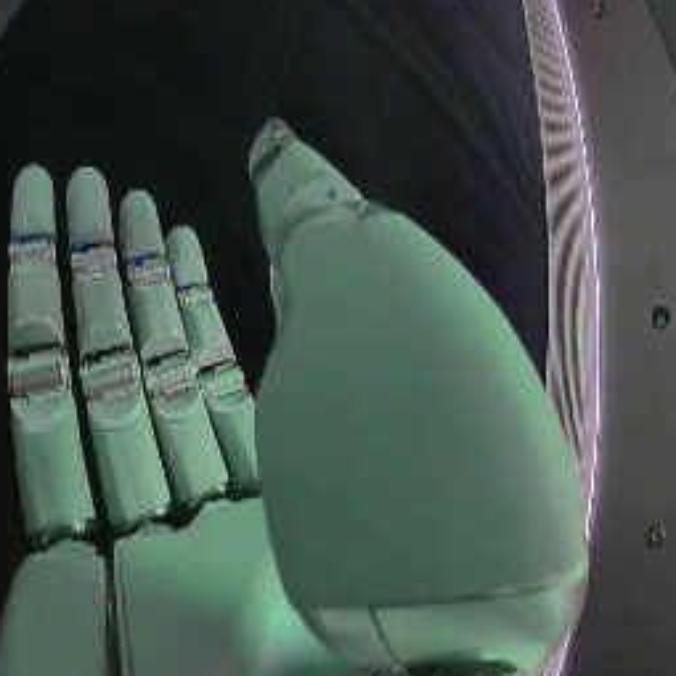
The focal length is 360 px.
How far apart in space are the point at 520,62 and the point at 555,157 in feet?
1.438

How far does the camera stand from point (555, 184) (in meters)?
1.566

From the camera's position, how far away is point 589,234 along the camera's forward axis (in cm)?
147.9

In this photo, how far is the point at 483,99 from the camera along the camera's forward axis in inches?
46.76

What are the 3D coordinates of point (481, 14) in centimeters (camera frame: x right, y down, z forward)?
(66.9, -111.0, 124.5)

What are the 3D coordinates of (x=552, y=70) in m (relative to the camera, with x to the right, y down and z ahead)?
(1.258, -1.159, 1.595)

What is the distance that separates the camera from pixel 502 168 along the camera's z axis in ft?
4.161

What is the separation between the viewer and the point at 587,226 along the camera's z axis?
4.862 feet

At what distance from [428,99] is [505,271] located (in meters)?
0.597

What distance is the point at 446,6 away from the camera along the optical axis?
3.456 ft

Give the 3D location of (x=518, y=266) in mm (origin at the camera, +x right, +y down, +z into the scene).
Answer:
(731, -214, 1337)

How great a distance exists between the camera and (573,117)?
5.014 ft

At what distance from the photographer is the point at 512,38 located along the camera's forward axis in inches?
58.15

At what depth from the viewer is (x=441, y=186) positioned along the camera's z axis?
3.234 feet
